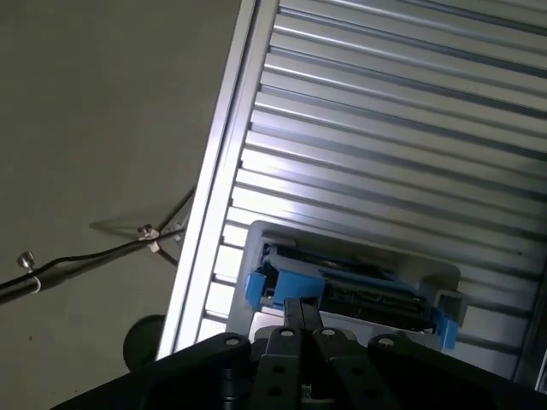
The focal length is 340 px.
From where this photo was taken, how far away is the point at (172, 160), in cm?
The point at (172, 160) sits about 115.9 cm away.
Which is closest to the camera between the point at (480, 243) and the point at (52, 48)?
The point at (480, 243).
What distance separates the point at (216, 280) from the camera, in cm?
Estimated at 34.8 cm.
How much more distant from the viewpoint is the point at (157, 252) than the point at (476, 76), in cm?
About 82.2 cm further away.
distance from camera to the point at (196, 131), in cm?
Roughly 115.3 cm from the viewpoint.
